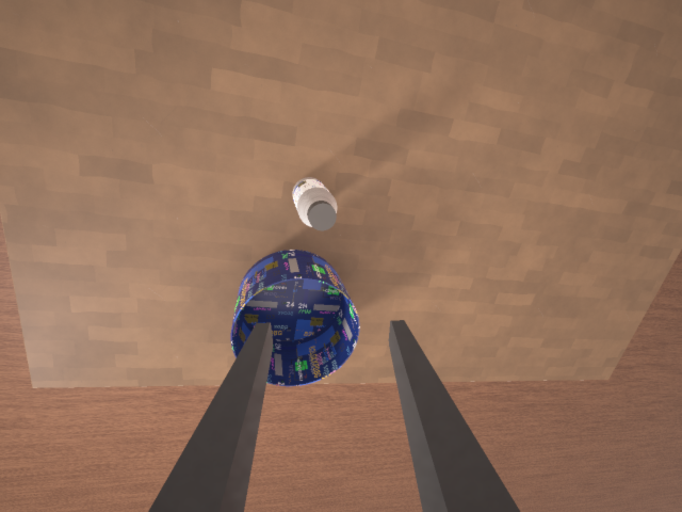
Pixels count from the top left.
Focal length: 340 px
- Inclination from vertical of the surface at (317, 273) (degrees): 1
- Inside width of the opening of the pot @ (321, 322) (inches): 6.2
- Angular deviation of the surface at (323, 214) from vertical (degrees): 90
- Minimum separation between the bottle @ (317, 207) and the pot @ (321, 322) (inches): 2.2
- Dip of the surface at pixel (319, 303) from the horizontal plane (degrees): 0
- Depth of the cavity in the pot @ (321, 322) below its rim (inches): 3.8
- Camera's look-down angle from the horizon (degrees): 64
